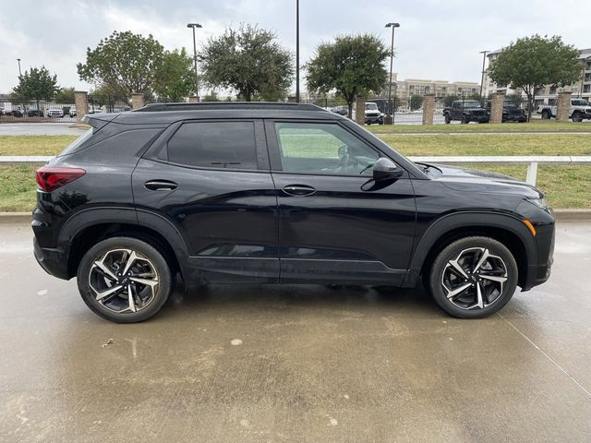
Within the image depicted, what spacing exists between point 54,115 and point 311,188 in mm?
55819

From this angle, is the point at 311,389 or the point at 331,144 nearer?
the point at 311,389

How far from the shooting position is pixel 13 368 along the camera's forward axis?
10.9ft

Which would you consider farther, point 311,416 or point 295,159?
point 295,159

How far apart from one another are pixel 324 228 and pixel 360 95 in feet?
107

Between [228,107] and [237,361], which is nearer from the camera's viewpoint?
[237,361]

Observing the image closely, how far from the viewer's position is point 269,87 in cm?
3278

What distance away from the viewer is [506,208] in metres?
3.82

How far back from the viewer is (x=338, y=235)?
383cm

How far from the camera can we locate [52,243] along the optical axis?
152 inches

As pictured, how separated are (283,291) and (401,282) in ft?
4.20

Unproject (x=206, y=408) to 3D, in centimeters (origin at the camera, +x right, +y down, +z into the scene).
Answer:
(-54, 113, 287)

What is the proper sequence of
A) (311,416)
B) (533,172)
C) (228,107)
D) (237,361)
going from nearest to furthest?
(311,416) → (237,361) → (228,107) → (533,172)

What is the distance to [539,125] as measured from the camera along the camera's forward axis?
86.6 ft

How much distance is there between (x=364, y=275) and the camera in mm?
3920

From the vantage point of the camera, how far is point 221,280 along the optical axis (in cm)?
395

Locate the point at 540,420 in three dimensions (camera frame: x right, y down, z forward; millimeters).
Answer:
(1422, 1154, 2762)

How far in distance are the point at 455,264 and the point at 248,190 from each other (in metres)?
1.80

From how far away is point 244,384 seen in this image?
312 centimetres

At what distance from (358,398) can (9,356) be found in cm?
253

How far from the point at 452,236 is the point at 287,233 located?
137cm

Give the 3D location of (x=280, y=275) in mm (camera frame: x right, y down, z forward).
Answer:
(-126, 446, 3928)

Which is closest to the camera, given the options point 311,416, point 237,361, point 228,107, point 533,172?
point 311,416
